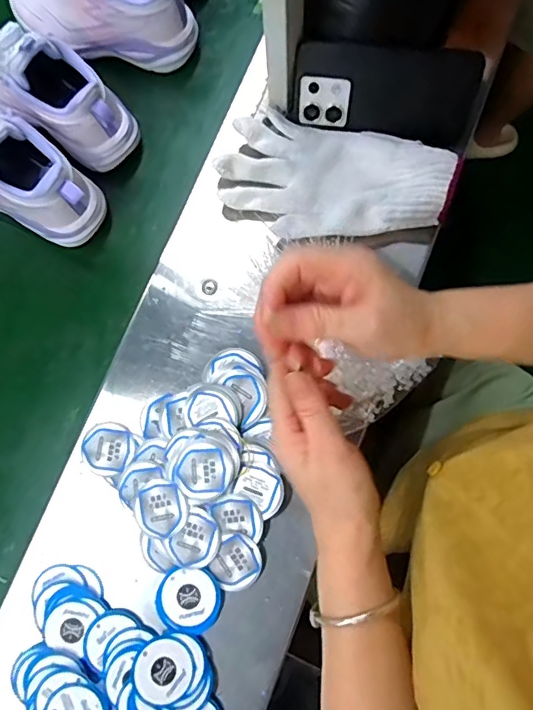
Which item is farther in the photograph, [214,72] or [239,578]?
[214,72]

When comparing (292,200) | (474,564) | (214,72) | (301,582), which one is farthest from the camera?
(214,72)

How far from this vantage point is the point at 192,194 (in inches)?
19.87

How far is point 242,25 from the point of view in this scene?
1.886 feet

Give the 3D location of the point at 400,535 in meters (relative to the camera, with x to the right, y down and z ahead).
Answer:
(0.121, 0.163, 0.459)

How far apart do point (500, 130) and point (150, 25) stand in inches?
41.48

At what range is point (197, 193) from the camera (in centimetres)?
50.4

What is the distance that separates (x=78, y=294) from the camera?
1.647 ft

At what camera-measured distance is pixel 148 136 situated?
54.4cm

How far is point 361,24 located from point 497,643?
1.510 ft

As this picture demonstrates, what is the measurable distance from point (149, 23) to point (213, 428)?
40.2 cm

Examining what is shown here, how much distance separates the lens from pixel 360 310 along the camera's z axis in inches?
11.44

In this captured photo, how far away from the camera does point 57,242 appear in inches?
19.80

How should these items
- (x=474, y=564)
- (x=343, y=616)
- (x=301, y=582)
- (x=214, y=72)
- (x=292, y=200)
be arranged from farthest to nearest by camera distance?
(x=214, y=72) → (x=292, y=200) → (x=301, y=582) → (x=343, y=616) → (x=474, y=564)

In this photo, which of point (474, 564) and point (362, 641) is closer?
point (474, 564)

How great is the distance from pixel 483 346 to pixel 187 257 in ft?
0.922

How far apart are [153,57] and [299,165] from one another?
21.1cm

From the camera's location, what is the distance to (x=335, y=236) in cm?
46.0

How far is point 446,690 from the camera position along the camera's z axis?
26.0cm

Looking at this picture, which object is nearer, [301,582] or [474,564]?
[474,564]

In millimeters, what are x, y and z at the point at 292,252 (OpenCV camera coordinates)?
(14, -57, 283)

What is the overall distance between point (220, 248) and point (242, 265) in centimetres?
3.0

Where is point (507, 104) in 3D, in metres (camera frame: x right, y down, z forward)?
(0.571, -0.594, 1.200)
